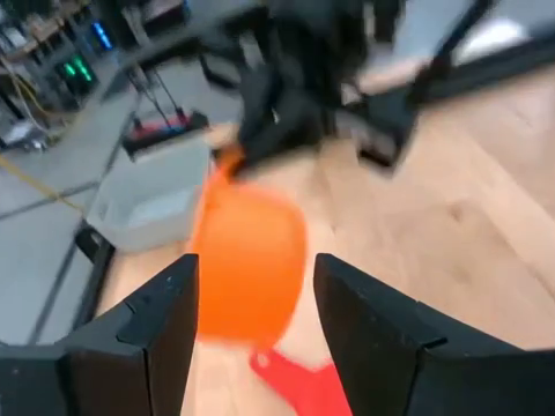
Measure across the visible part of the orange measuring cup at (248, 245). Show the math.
Actual span ≈ 7.8 cm
Endpoints: (233, 340), (258, 188)
Apparent span = sqrt((258 - 233)^2 + (340 - 188)^2) = 154 px
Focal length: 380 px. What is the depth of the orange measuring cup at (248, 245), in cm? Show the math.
Distance = focal length * actual span / apparent span = 380 * 7.8 / 154 = 19.2 cm
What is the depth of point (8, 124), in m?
4.35
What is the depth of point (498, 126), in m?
0.47
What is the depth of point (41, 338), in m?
1.79
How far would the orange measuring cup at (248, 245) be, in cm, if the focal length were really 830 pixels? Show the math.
Distance = focal length * actual span / apparent span = 830 * 7.8 / 154 = 42.0 cm
